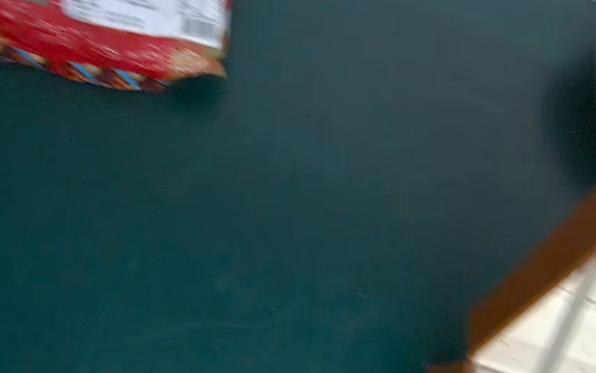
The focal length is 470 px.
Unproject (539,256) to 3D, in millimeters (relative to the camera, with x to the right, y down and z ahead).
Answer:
(117, 32, 216)

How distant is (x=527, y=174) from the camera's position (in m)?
0.382

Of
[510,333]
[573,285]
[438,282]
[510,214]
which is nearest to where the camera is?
[573,285]

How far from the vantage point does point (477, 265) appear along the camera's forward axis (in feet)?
1.115

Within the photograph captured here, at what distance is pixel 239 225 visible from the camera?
0.324 meters

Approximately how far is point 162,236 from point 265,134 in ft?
0.333

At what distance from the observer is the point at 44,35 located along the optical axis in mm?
318

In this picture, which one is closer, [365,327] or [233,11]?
[365,327]

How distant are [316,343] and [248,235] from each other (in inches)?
3.22

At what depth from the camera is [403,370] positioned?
0.300m

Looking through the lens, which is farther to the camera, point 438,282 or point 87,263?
point 438,282

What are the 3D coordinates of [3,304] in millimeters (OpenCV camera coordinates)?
(-169, 66, 283)

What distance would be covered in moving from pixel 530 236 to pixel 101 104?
1.081 ft

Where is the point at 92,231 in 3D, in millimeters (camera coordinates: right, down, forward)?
(-127, 28, 307)

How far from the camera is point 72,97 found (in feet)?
1.116

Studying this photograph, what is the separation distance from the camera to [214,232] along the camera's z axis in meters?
0.320

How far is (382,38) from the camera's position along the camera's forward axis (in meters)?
0.413

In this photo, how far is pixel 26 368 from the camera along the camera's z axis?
0.888ft

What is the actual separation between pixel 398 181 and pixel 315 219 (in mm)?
73

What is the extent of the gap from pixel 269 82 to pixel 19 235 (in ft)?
0.639

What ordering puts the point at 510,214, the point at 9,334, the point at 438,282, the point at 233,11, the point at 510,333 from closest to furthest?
the point at 510,333
the point at 9,334
the point at 438,282
the point at 510,214
the point at 233,11

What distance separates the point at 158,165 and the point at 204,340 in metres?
0.115

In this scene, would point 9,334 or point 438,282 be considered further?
point 438,282
